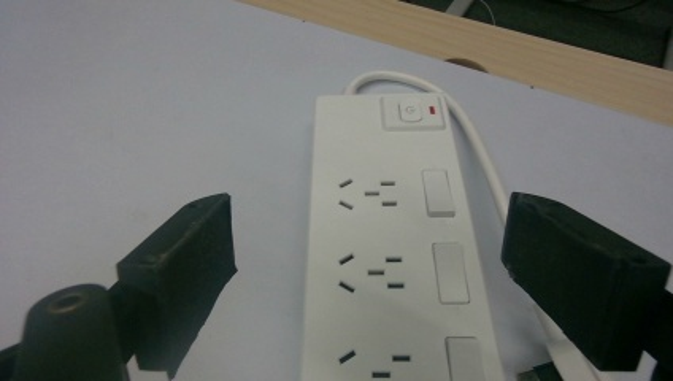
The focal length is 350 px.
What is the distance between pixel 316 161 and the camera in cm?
20.2

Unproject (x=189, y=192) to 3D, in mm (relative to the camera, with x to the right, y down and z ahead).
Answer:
(-95, 2, 225)

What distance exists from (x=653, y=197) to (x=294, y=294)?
222 millimetres

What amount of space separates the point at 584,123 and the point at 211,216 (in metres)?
0.260

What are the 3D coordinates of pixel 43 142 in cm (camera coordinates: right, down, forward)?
(-21.6, -3.5, 25.3)

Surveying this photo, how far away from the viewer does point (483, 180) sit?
8.57 inches

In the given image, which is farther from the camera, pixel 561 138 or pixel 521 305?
pixel 561 138

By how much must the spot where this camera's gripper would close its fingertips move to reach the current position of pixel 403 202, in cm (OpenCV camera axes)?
(2.8, 0.0, 7.3)

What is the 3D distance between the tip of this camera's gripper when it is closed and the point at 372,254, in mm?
65

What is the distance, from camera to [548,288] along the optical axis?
0.272 ft

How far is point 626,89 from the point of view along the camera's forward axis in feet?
0.926

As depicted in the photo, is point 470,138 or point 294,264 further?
point 470,138

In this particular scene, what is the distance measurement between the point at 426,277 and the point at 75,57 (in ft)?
1.129

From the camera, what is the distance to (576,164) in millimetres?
221

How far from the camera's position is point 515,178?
0.218m

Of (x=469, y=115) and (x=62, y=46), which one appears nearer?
(x=469, y=115)

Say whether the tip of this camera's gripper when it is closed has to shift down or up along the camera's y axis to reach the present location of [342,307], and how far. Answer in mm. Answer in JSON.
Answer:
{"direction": "down", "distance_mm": 48}

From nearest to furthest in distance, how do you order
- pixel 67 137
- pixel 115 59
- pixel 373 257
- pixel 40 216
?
1. pixel 373 257
2. pixel 40 216
3. pixel 67 137
4. pixel 115 59

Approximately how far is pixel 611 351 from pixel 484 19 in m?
1.489

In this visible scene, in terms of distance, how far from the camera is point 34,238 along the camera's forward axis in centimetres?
21.2

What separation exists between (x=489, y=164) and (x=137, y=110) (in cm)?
25.6

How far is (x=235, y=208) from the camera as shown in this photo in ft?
0.713

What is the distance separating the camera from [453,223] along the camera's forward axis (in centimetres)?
17.8

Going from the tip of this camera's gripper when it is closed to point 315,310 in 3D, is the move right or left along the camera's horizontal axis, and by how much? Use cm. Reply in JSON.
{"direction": "left", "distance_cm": 1.8}

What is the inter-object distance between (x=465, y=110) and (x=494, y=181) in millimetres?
77

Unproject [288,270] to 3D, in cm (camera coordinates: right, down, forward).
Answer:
(-2.7, 4.6, 19.6)

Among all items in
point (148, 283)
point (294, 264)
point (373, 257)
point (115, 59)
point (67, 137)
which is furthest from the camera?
point (115, 59)
